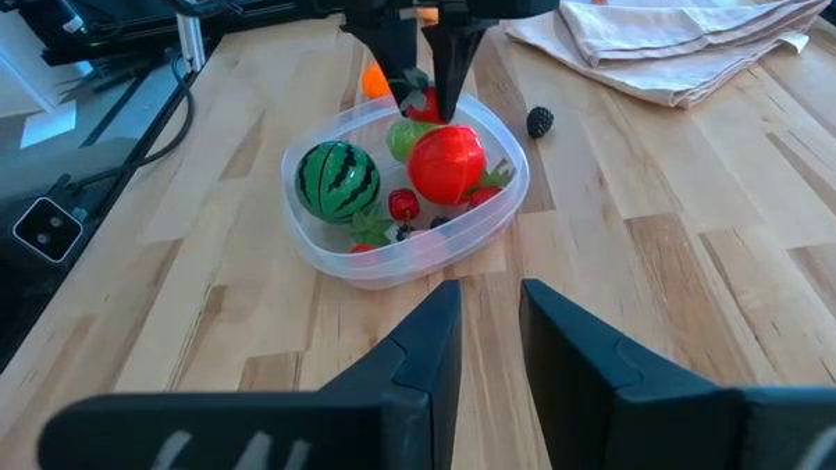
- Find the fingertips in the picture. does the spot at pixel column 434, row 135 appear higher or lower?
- In the picture, the spot at pixel column 434, row 135 appears higher than the fingertips.
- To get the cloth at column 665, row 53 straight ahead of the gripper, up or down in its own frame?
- It's up in the gripper's frame.
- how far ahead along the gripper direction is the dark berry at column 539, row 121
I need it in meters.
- 0.294 m forward.
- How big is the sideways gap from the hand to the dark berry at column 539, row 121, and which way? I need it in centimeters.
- Around 6.0 cm right.
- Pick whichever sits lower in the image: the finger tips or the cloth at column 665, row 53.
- The finger tips are lower in the image.
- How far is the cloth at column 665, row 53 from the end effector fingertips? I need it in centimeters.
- I'd put it at 42.7 cm.
